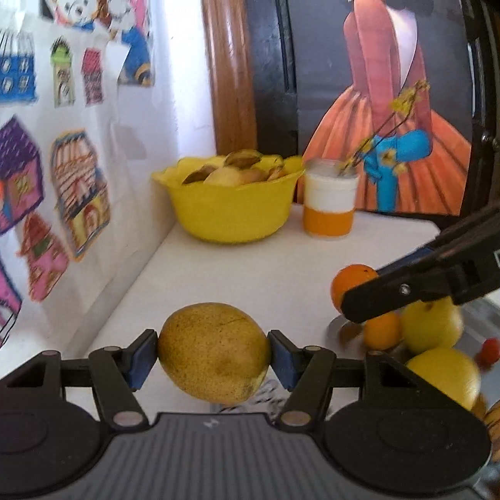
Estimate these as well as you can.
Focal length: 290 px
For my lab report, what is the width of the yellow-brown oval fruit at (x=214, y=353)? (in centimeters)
5.7

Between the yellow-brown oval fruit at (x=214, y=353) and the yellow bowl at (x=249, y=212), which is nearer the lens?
yellow-brown oval fruit

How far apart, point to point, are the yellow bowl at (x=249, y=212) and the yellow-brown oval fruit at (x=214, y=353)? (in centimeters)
24.5

